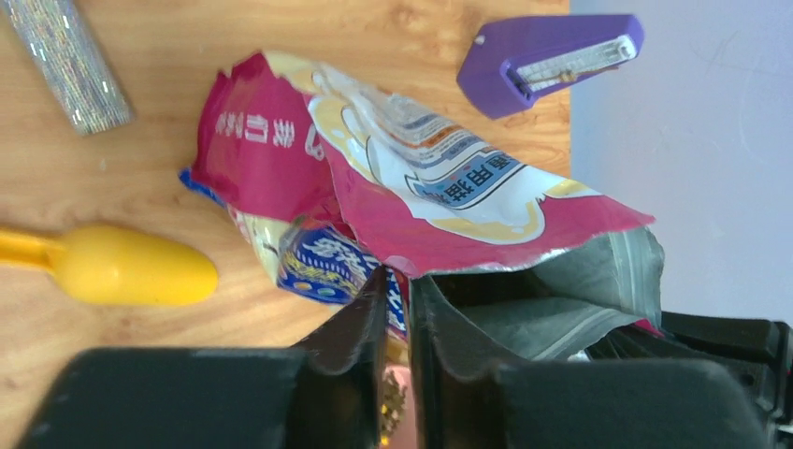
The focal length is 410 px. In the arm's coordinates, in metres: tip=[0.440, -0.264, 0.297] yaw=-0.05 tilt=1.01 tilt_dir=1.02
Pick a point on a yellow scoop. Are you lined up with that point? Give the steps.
Yellow scoop: at (114, 266)
Where the gripper would land if it went straight down: (214, 232)
Error right in the image ~ -0.078 m
Error up in the image ~ -0.021 m
Image right, in the arm's axes = (cos(yaw), sin(yaw)) = (cos(-0.05), sin(-0.05)) = (0.999, -0.050)
Image up, in the arm's axes = (-sin(yaw), cos(yaw)) = (0.050, 0.999)
Move = error right * image right + error up * image up = -0.078 * (0.999, -0.050) + (-0.021) * (0.050, 0.999) = (-0.079, -0.017) m
New position = tip + move = (0.440, -0.264) + (-0.079, -0.017) = (0.361, -0.281) m
Length of the move = sqrt((-0.079)**2 + (-0.017)**2) = 0.081 m
Lined up (within 0.02 m)? 0.081 >= 0.02, so no
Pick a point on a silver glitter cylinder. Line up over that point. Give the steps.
Silver glitter cylinder: at (48, 23)
Where the gripper would land if it went straight down: (214, 232)
Error right in the image ~ -0.110 m
Error up in the image ~ 0.141 m
Image right, in the arm's axes = (cos(yaw), sin(yaw)) = (cos(-0.05), sin(-0.05)) = (0.999, -0.050)
Image up, in the arm's axes = (-sin(yaw), cos(yaw)) = (0.050, 0.999)
Move = error right * image right + error up * image up = -0.110 * (0.999, -0.050) + 0.141 * (0.050, 0.999) = (-0.103, 0.146) m
New position = tip + move = (0.440, -0.264) + (-0.103, 0.146) = (0.337, -0.118) m
Length of the move = sqrt((-0.103)**2 + 0.146**2) = 0.179 m
Lined up before moving (within 0.02 m)? 0.179 >= 0.02, so no
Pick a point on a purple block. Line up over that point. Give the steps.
Purple block: at (529, 50)
Where the gripper would land if it went straight down: (214, 232)
Error right in the image ~ 0.321 m
Error up in the image ~ 0.211 m
Image right, in the arm's axes = (cos(yaw), sin(yaw)) = (cos(-0.05), sin(-0.05)) = (0.999, -0.050)
Image up, in the arm's axes = (-sin(yaw), cos(yaw)) = (0.050, 0.999)
Move = error right * image right + error up * image up = 0.321 * (0.999, -0.050) + 0.211 * (0.050, 0.999) = (0.331, 0.195) m
New position = tip + move = (0.440, -0.264) + (0.331, 0.195) = (0.771, -0.069) m
Length of the move = sqrt(0.331**2 + 0.195**2) = 0.384 m
Lined up before moving (within 0.02 m)? 0.384 >= 0.02, so no
